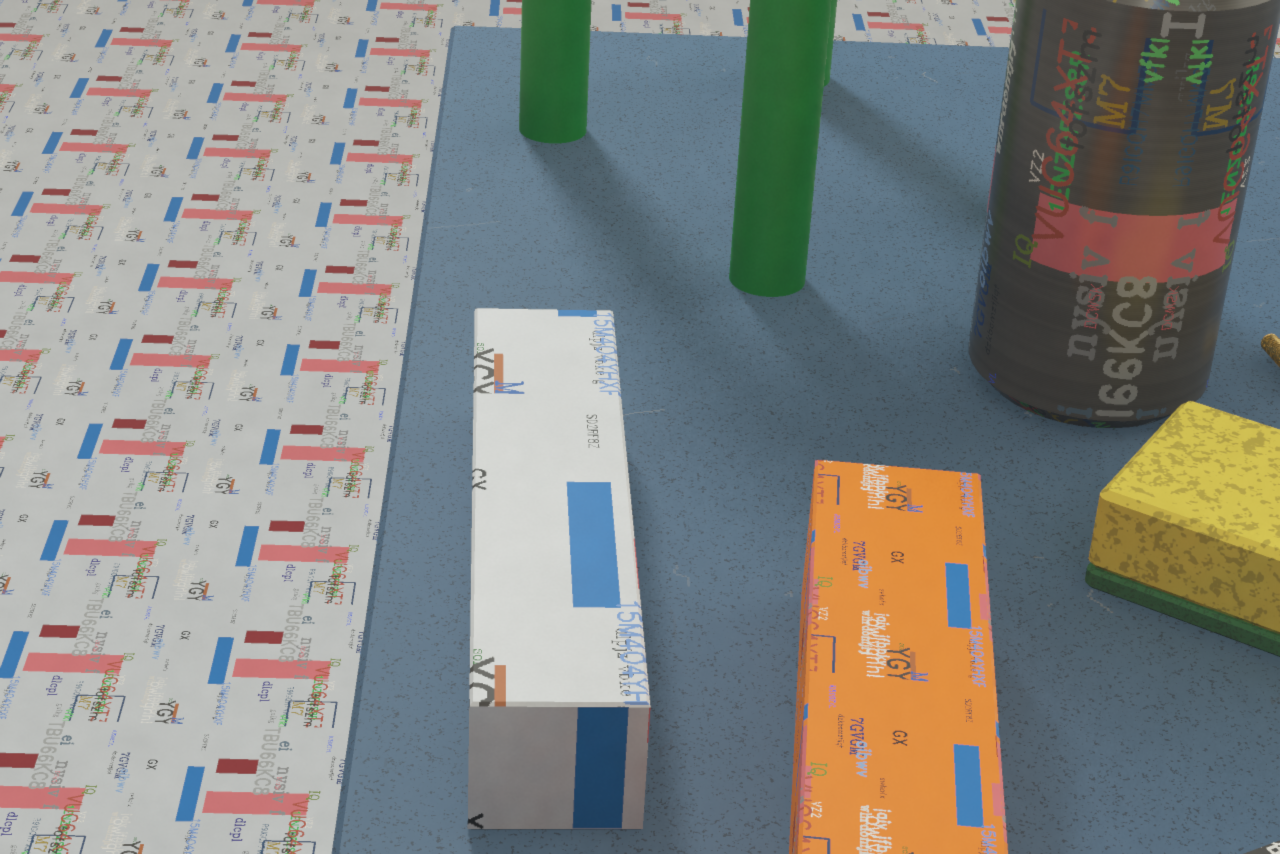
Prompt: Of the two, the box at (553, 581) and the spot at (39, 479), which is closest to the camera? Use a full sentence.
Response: Between the spot at (39, 479) and the box at (553, 581), the nearer to the camera turns out to be the box at (553, 581).

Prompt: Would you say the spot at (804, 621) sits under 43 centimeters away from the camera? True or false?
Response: false

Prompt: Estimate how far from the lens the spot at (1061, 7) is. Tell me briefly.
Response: The spot at (1061, 7) sits 63.9 centimeters from the camera.

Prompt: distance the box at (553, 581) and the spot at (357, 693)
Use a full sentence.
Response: The estimated distance from the spot at (357, 693) to the box at (553, 581) is 6.0 centimeters.

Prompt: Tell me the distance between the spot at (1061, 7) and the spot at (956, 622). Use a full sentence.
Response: The real-world distance between the spot at (1061, 7) and the spot at (956, 622) is approximately 19.7 centimeters.

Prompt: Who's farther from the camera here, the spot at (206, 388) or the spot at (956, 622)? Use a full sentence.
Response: Of the spot at (206, 388) and the spot at (956, 622), the one with the larger depth is the spot at (206, 388).

